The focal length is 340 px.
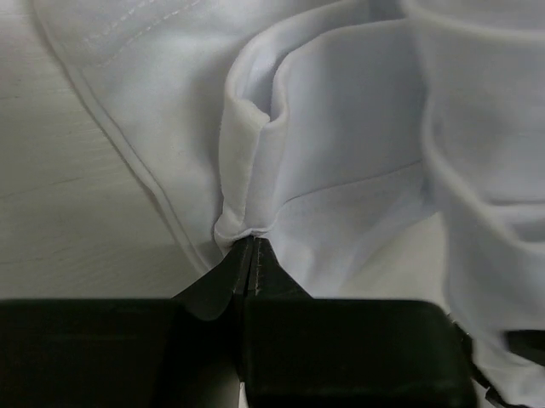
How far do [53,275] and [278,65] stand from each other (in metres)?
0.11

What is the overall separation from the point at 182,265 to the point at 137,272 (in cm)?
1.8

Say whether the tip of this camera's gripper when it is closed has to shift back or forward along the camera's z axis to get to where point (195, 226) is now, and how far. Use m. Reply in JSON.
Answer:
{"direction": "back", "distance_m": 0.019}

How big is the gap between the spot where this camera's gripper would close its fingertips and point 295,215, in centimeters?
2.5

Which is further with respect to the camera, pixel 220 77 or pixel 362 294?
pixel 362 294

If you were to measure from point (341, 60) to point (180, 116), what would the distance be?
7.0 centimetres

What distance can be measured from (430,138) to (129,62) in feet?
0.48

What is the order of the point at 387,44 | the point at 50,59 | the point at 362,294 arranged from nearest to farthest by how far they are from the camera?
the point at 50,59 < the point at 387,44 < the point at 362,294

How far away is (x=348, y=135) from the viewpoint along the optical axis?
154 millimetres

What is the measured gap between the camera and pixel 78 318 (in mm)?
33

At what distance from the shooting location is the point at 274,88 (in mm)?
129

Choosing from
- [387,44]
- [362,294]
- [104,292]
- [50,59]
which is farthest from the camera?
[362,294]

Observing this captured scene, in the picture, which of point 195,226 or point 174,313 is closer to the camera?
point 174,313

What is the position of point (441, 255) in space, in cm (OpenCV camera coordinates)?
(11.0, 3.0, 20.7)

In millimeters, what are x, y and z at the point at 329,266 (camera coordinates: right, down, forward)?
(33, 31, 178)

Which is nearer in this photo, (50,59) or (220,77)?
(50,59)

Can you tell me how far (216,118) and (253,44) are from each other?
0.096ft

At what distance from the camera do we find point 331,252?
6.90 inches

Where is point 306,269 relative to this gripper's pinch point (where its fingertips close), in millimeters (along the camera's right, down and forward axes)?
(27, 16, 24)

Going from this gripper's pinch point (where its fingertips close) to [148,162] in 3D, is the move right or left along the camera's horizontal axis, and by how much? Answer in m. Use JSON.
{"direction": "left", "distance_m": 0.034}

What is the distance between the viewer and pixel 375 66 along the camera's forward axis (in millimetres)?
143

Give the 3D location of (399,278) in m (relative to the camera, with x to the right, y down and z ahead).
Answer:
(0.083, 0.044, 0.207)

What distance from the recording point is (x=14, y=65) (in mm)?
78

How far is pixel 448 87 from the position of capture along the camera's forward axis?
0.16 metres

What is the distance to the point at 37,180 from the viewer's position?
9.0 centimetres

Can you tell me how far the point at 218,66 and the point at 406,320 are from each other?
10.9 cm

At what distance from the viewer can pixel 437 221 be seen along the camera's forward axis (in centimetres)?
19.6
